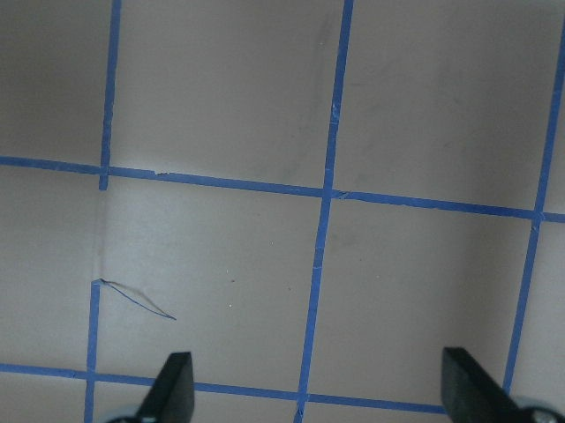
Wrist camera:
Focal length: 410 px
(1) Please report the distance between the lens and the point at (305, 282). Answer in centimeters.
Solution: 46.5
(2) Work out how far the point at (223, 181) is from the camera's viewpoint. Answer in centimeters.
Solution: 45.2
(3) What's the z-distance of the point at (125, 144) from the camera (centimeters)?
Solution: 44.7
